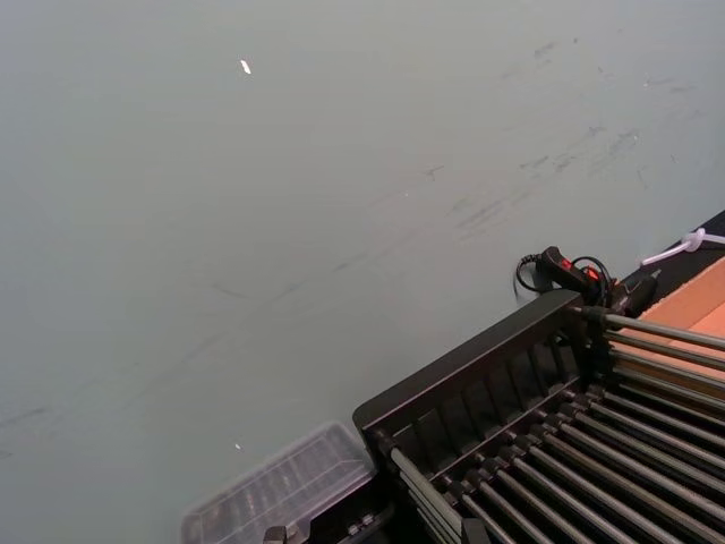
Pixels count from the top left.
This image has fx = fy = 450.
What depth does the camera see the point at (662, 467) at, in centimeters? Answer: around 30.7 cm
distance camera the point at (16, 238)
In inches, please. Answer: around 13.3 in
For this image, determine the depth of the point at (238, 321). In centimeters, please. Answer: around 40.3 cm
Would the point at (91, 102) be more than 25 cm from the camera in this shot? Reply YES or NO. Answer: YES
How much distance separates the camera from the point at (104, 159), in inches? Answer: around 13.5 in
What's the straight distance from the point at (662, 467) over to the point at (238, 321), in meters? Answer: around 0.345 m
